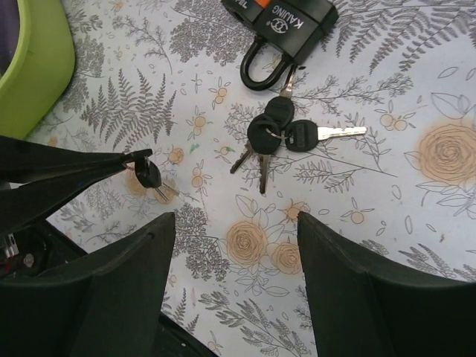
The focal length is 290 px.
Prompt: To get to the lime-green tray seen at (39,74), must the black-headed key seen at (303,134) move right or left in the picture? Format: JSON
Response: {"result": "left"}

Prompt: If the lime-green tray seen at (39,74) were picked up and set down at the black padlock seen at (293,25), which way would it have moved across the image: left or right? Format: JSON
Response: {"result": "right"}

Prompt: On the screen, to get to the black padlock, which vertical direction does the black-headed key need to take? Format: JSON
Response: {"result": "up"}

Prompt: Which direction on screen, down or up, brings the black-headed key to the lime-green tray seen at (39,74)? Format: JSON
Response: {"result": "up"}

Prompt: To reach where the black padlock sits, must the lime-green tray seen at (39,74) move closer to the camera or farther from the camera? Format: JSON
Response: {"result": "closer"}

